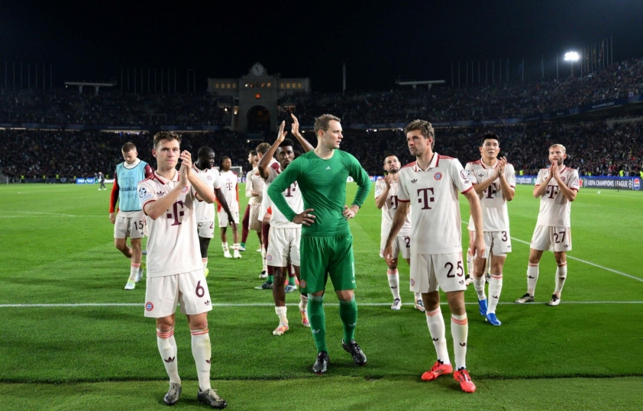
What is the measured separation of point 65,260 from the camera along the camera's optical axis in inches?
450

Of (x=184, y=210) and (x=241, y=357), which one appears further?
(x=241, y=357)

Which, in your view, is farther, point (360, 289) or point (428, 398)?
point (360, 289)

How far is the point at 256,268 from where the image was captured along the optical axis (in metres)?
10.8

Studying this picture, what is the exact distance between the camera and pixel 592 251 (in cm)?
1247

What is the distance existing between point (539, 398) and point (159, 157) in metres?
3.98

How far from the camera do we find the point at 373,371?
198 inches

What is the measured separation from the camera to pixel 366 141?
78812 millimetres

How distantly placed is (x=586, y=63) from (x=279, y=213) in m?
82.3

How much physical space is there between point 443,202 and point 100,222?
17.4m

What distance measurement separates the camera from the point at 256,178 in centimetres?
1027

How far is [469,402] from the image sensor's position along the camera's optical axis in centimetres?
430

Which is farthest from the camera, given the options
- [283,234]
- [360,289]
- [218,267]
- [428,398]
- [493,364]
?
[218,267]

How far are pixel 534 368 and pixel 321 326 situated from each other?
7.27 ft

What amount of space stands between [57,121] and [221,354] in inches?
3180

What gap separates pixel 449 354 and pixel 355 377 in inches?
48.6

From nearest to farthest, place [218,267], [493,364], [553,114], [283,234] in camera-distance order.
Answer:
1. [493,364]
2. [283,234]
3. [218,267]
4. [553,114]

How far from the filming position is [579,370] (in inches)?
196

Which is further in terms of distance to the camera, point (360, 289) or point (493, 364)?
point (360, 289)

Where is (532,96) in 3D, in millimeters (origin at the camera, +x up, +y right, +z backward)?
(16122, 31282, -73188)

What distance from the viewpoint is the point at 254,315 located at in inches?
280

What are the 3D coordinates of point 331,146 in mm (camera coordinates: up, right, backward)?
(614, 107, -5125)

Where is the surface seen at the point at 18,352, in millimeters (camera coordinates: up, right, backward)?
(-1653, -3405, -5555)
